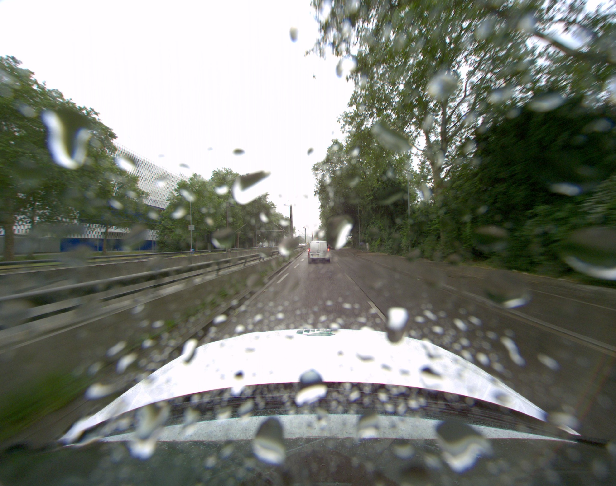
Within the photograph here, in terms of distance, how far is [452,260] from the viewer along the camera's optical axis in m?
15.6

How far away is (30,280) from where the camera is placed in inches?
328

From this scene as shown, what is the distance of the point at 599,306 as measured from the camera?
5151 millimetres

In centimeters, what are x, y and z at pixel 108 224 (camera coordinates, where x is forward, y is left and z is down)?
(4297, 3798, -315)

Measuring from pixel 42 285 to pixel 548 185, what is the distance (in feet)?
66.1

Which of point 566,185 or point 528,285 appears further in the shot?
point 566,185

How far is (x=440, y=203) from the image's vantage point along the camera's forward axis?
16894 millimetres

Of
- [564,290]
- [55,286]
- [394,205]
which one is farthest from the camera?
[394,205]

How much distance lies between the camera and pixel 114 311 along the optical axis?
2808 millimetres

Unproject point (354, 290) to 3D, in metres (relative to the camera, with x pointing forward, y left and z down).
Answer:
(7.46, -1.36, 1.56)

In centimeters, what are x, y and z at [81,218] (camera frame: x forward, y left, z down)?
(4289, 4288, -427)

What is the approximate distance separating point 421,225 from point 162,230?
206 feet

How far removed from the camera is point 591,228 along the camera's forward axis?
7.28 metres

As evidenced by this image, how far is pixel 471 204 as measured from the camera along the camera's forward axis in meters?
14.0

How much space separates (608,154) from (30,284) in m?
20.7

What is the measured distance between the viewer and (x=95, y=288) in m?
10.8

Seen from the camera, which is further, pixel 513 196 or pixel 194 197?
pixel 194 197

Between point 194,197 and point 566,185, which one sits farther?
point 194,197

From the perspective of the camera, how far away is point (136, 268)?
1329 centimetres

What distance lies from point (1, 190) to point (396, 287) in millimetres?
33996

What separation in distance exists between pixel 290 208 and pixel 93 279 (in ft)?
64.4

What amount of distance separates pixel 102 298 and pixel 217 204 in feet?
129

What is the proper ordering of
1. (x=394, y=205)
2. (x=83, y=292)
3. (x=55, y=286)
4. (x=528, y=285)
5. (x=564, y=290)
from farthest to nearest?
(x=394, y=205) > (x=83, y=292) > (x=55, y=286) > (x=528, y=285) > (x=564, y=290)
